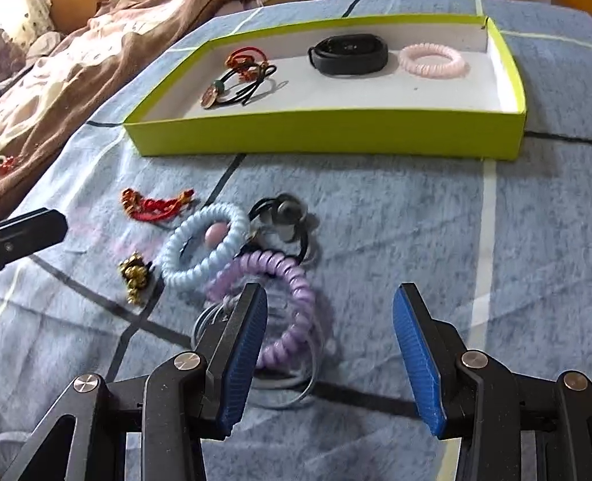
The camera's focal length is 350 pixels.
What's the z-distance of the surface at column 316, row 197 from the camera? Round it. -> 19 cm.
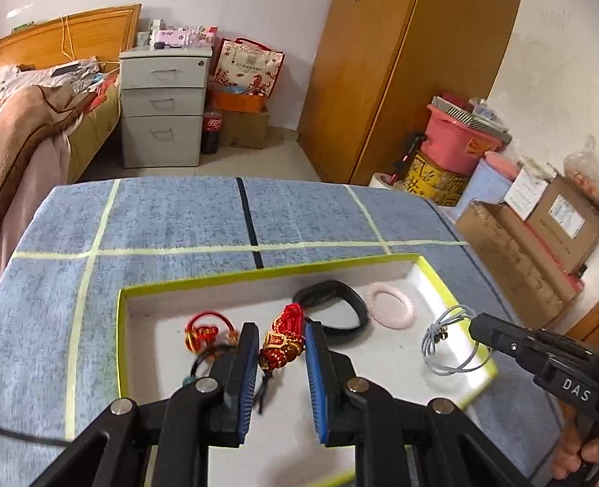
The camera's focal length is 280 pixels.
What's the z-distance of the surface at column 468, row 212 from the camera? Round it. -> 69 cm.
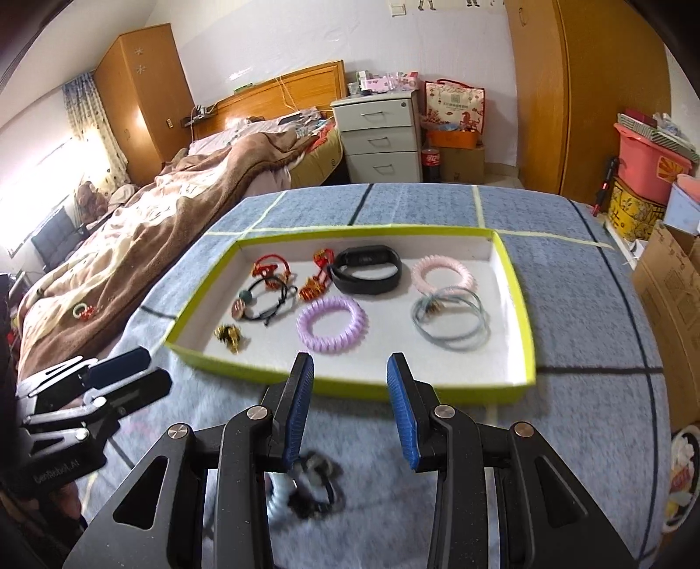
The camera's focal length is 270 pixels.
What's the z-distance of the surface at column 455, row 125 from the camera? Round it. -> 121 cm.
